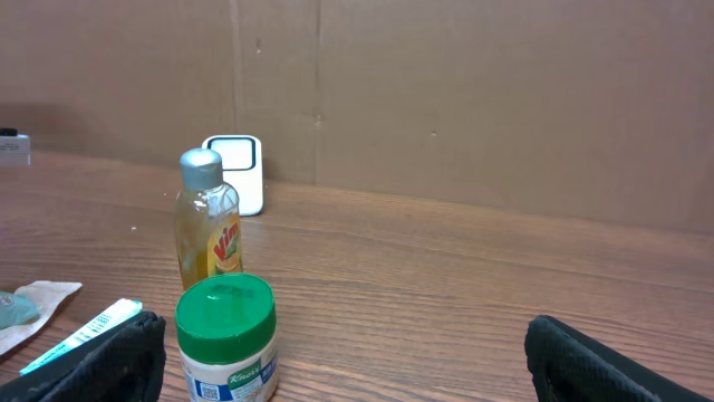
dist the spot at pixel 357,249 to the spot at pixel 192,200 (inches): 9.4
the spot at pixel 671,92 depth (inches): 19.3
the spot at pixel 285,264 depth (inches): 17.0
estimated depth of the spot at pixel 30,296 (inches): 13.9
closest to lens, the spot at pixel 192,200 or the spot at pixel 556,35: spot at pixel 192,200
camera range to the spot at pixel 357,249 (inches): 18.5
measured depth of the spot at pixel 175,64 (inches): 24.2
